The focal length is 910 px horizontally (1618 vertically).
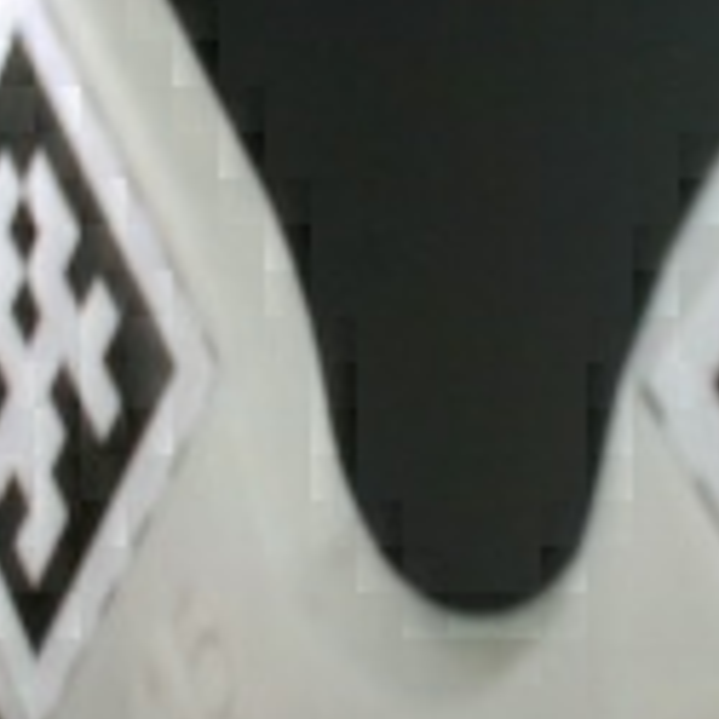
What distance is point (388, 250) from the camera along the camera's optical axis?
17.8 cm

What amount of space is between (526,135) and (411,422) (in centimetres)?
3.9

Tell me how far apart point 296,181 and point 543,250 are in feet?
0.161

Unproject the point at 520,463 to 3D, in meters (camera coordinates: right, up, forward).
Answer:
(0.030, -0.011, 0.169)

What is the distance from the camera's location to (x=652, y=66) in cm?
17.7

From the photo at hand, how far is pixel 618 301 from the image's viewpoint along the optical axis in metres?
0.171

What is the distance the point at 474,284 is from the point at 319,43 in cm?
4.3

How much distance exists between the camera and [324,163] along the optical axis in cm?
18.1

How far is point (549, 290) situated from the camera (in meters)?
0.173

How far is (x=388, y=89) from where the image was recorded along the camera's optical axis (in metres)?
0.182

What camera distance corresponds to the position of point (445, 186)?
178 mm

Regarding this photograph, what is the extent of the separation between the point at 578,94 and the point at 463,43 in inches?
0.92

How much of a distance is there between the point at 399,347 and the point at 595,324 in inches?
1.45

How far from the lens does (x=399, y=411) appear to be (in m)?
0.173

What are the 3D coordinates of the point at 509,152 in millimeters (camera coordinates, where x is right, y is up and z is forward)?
(29, 23, 177)

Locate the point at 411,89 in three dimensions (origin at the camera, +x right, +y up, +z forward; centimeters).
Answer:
(1.0, 3.0, 18.2)

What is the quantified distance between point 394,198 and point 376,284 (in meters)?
0.010

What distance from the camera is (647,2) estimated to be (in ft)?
0.585
